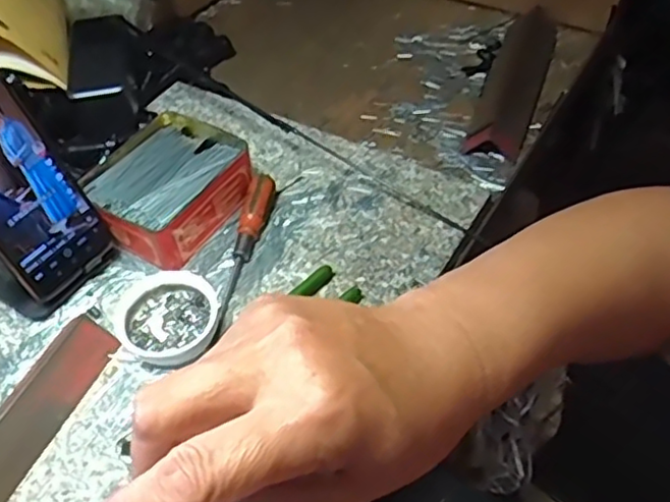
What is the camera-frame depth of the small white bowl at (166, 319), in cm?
48.5
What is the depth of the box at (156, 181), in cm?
55.9
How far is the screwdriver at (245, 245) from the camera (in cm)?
52.4
